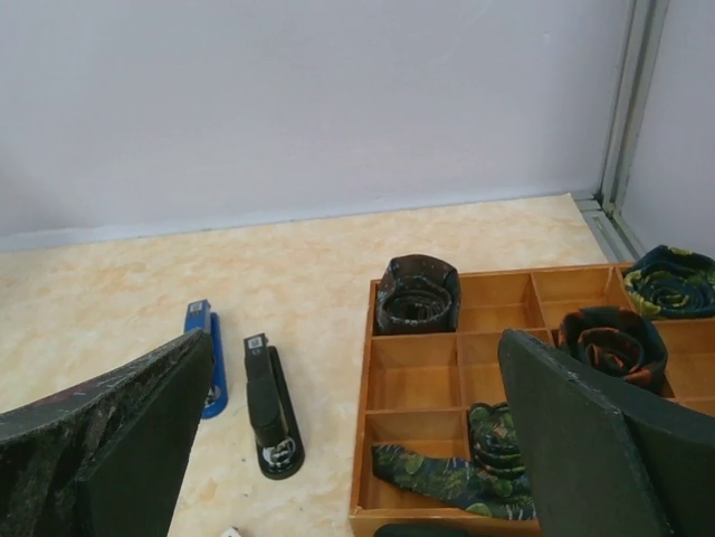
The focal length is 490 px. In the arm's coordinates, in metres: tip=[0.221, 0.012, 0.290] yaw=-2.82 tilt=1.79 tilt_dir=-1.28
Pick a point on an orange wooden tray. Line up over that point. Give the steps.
Orange wooden tray: pixel (362, 436)
Where the gripper would land: below the image
Offset right in the image ~ -0.035 m
Offset up in the image ~ 0.126 m
Image right, in the arm's axes = (cos(yaw), sin(yaw)) = (cos(-2.82), sin(-2.82)) = (-0.949, -0.316)
Image up, in the arm's axes = (-sin(yaw), cos(yaw)) = (0.316, -0.949)
Move = offset right * image right + offset up * image up = -0.035 * (-0.949, -0.316) + 0.126 * (0.316, -0.949) = (0.073, -0.109) m
New position = tip + move = (0.221, 0.012) + (0.073, -0.109) = (0.294, -0.097) m
Distance to move = sqrt(0.073**2 + (-0.109)**2) = 0.131 m
Lined up already (within 0.02 m)? 0.131 >= 0.02, so no
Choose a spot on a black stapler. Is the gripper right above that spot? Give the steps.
Black stapler: pixel (270, 407)
Where the gripper would land: below the image
Offset right in the image ~ -0.112 m
Offset up in the image ~ 0.151 m
Image right, in the arm's axes = (cos(yaw), sin(yaw)) = (cos(-2.82), sin(-2.82)) = (-0.949, -0.316)
Image up, in the arm's axes = (-sin(yaw), cos(yaw)) = (0.316, -0.949)
Move = offset right * image right + offset up * image up = -0.112 * (-0.949, -0.316) + 0.151 * (0.316, -0.949) = (0.154, -0.108) m
New position = tip + move = (0.221, 0.012) + (0.154, -0.108) = (0.375, -0.096) m
Distance to move = sqrt(0.154**2 + (-0.108)**2) = 0.188 m
Lined up (within 0.02 m)? 0.188 >= 0.02, so no
